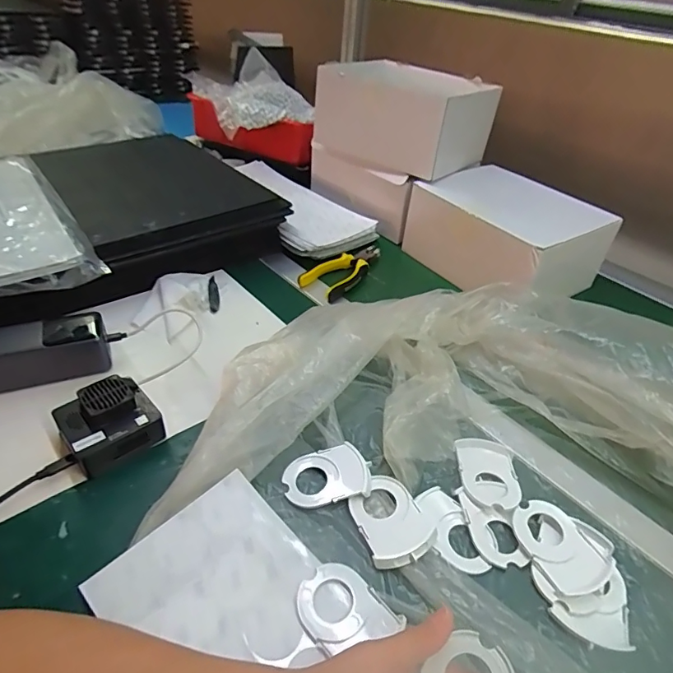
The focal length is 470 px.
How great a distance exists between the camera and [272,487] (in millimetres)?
428

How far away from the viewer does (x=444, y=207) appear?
73.6cm

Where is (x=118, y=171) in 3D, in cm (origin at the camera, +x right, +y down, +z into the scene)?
(-35.1, -26.6, 75.8)

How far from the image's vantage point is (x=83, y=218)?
616 mm

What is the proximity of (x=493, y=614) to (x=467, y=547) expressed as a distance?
0.055m

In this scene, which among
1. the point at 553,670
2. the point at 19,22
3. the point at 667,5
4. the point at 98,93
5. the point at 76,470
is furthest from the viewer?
the point at 667,5

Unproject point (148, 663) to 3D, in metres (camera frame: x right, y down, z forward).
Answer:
(-0.111, 0.193, 0.278)

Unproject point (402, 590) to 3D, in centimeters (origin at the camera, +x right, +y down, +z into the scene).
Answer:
(5.2, 19.8, 36.7)

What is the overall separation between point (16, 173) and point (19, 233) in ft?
0.636

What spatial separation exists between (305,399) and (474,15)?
1.827 metres

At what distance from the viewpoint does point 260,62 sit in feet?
3.098

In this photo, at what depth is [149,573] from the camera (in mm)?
354

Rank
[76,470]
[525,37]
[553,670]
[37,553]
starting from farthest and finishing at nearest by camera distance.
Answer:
1. [525,37]
2. [76,470]
3. [37,553]
4. [553,670]

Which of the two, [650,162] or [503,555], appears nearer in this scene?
[503,555]

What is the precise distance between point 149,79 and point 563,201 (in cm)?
123.6

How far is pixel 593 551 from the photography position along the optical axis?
0.389 metres

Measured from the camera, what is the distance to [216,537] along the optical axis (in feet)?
1.244

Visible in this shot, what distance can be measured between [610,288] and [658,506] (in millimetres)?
404

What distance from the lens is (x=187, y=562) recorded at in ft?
1.196

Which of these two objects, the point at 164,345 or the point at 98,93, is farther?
the point at 98,93

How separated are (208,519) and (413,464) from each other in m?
0.190

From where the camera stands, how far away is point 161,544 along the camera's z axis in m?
0.370
